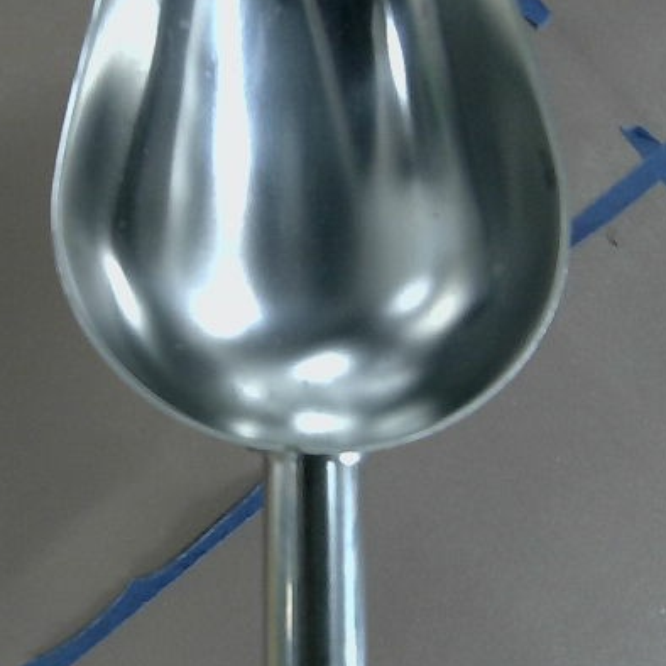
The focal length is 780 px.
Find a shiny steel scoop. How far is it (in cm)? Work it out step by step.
Pixel: (310, 169)
Opposite edges: (80, 321), (550, 321)
Apparent size = 550 - 80 = 470 px
Actual size ≈ 9.8 cm
Depth = focal length × actual size / apparent size = 780 × 9.8 / 470 = 16.3 cm
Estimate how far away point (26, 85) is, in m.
0.291
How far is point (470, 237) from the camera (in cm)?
16.2
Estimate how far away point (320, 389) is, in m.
0.154
